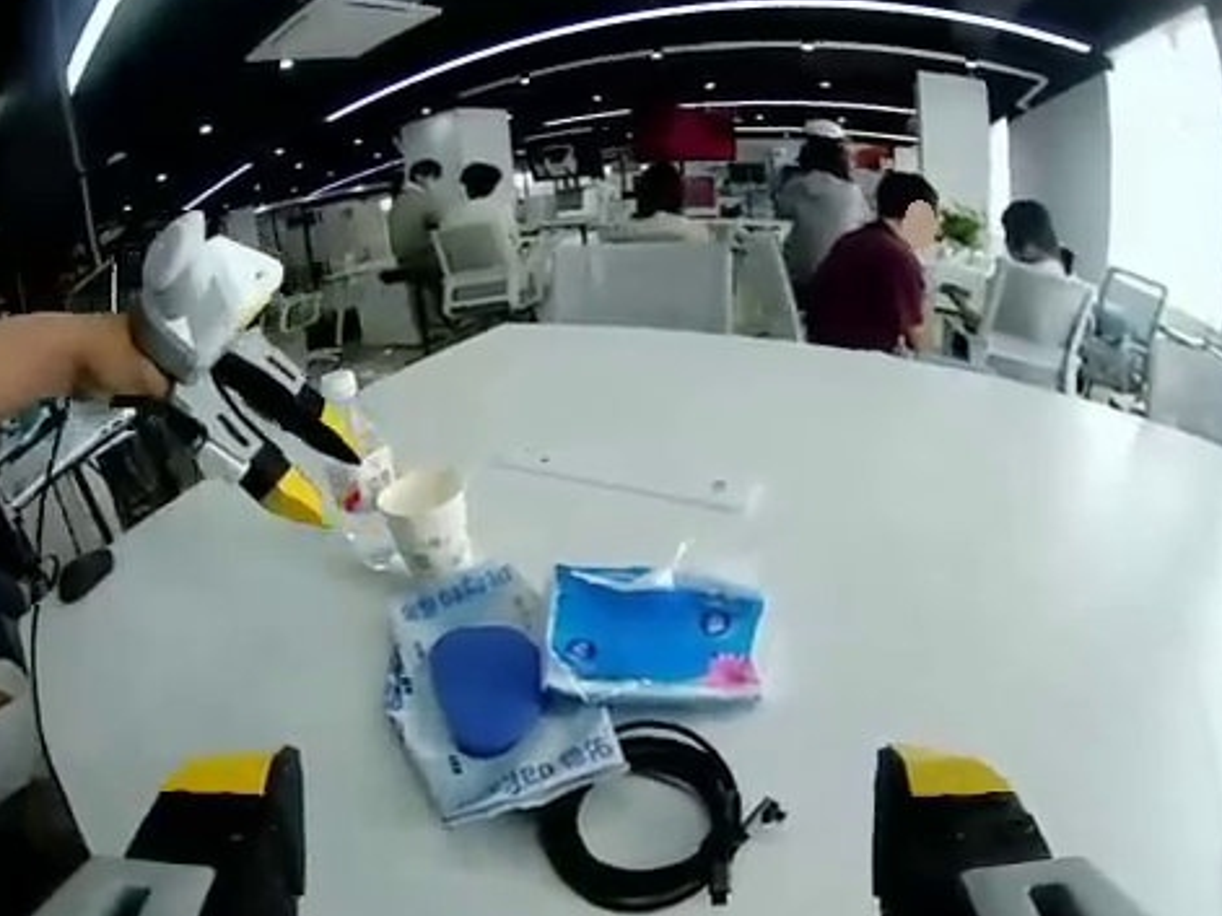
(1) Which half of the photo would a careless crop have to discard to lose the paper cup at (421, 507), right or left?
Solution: Left
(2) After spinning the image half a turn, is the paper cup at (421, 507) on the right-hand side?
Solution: Yes
